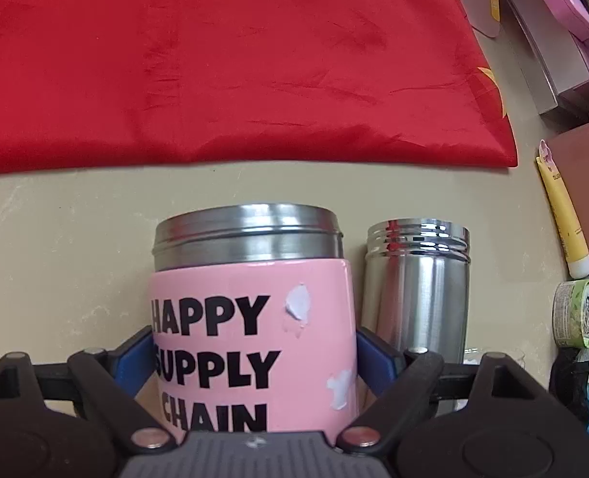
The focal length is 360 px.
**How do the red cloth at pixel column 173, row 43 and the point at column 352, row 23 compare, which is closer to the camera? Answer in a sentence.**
The red cloth at pixel column 173, row 43 is nearer.

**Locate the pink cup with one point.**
column 255, row 337

